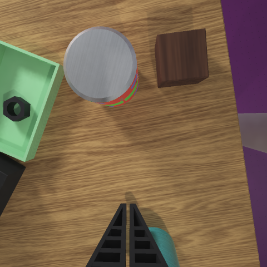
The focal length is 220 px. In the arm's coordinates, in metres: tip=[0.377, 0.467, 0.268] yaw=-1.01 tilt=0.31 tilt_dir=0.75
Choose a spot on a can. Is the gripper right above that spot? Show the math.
Can: pixel (102, 67)
Spot straight below the gripper: (136, 156)
Offset right in the image: about -0.032 m
Offset up in the image: about 0.109 m
Image right, in the arm's axes = (cos(yaw), sin(yaw)) = (cos(-1.01), sin(-1.01)) = (0.532, -0.847)
Image up, in the arm's axes = (-sin(yaw), cos(yaw)) = (0.847, 0.532)
Move = offset right * image right + offset up * image up = -0.032 * (0.532, -0.847) + 0.109 * (0.847, 0.532) = (0.075, 0.085) m
Goal = tip + move = (0.377, 0.467) + (0.075, 0.085) = (0.452, 0.552) m
Distance to move = sqrt(0.075^2 + 0.085^2) = 0.113 m
Lined up (within 0.02 m)? 0.113 >= 0.02, so no
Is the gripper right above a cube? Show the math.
Cube: pixel (181, 58)
Spot straight below the gripper: (136, 156)
Offset right in the image: about 0.052 m
Offset up in the image: about 0.130 m
Image right, in the arm's axes = (cos(yaw), sin(yaw)) = (cos(-1.01), sin(-1.01)) = (0.532, -0.847)
Image up, in the arm's axes = (-sin(yaw), cos(yaw)) = (0.847, 0.532)
Move = offset right * image right + offset up * image up = 0.052 * (0.532, -0.847) + 0.130 * (0.847, 0.532) = (0.138, 0.025) m
Goal = tip + move = (0.377, 0.467) + (0.138, 0.025) = (0.515, 0.492) m
Distance to move = sqrt(0.138^2 + 0.025^2) = 0.140 m
Lined up (within 0.02 m)? 0.140 >= 0.02, so no
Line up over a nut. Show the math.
Nut: pixel (10, 109)
Spot straight below the gripper: (136, 156)
Offset right in the image: about -0.189 m
Offset up in the image: about 0.069 m
Image right, in the arm's axes = (cos(yaw), sin(yaw)) = (cos(-1.01), sin(-1.01)) = (0.532, -0.847)
Image up, in the arm's axes = (-sin(yaw), cos(yaw)) = (0.847, 0.532)
Move = offset right * image right + offset up * image up = -0.189 * (0.532, -0.847) + 0.069 * (0.847, 0.532) = (-0.042, 0.197) m
Goal = tip + move = (0.377, 0.467) + (-0.042, 0.197) = (0.335, 0.664) m
Distance to move = sqrt((-0.042)^2 + 0.197^2) = 0.201 m
Lined up before the move (within 0.02 m)? 0.201 >= 0.02, so no
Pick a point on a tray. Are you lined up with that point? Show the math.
Tray: pixel (6, 83)
Spot straight below the gripper: (136, 156)
Offset right in the image: about -0.199 m
Offset up in the image: about 0.108 m
Image right, in the arm's axes = (cos(yaw), sin(yaw)) = (cos(-1.01), sin(-1.01)) = (0.532, -0.847)
Image up, in the arm's axes = (-sin(yaw), cos(yaw)) = (0.847, 0.532)
Move = offset right * image right + offset up * image up = -0.199 * (0.532, -0.847) + 0.108 * (0.847, 0.532) = (-0.014, 0.226) m
Goal = tip + move = (0.377, 0.467) + (-0.014, 0.226) = (0.363, 0.693) m
Distance to move = sqrt((-0.014)^2 + 0.226^2) = 0.226 m
Lined up (within 0.02 m)? 0.226 >= 0.02, so no
